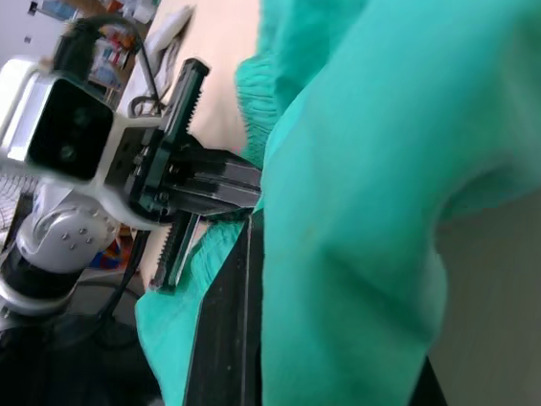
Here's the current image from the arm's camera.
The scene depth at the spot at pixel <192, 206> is 18 centimeters.
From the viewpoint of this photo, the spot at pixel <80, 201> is 27 centimeters away.
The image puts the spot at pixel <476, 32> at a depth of 6 centimeters.
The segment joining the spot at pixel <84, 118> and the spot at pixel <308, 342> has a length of 16 centimeters.
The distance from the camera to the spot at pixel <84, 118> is 18 centimeters.
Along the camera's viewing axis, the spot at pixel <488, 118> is 7 centimeters out.
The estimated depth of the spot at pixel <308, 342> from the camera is 6 centimeters.
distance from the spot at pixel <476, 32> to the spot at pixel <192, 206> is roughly 14 centimeters
